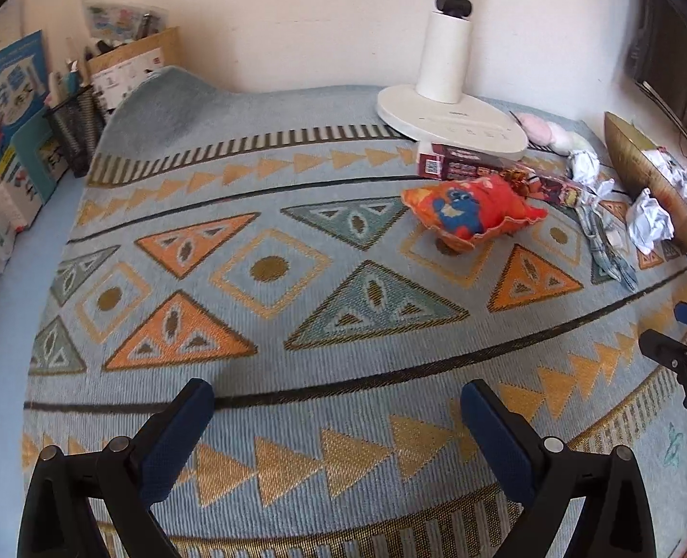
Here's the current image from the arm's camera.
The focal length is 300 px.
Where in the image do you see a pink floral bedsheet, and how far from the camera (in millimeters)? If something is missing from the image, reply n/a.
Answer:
n/a
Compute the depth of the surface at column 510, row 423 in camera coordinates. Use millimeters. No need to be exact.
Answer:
72 mm
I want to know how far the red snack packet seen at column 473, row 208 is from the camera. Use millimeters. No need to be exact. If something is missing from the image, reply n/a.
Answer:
147 mm
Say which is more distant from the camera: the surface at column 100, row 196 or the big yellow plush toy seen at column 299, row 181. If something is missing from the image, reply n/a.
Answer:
n/a
